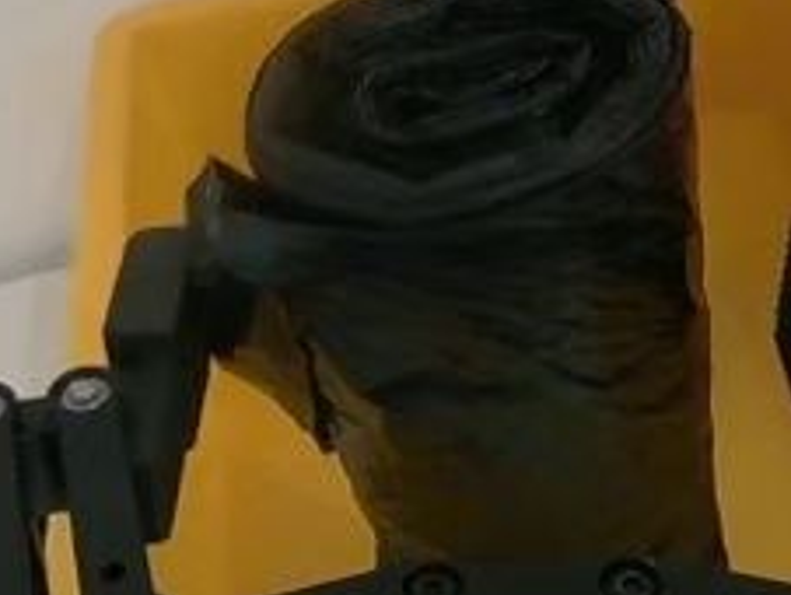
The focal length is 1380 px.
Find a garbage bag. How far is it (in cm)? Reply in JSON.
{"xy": [463, 232], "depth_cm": 13.3}
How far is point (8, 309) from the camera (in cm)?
37.7
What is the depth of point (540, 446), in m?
0.147
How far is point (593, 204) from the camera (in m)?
0.135
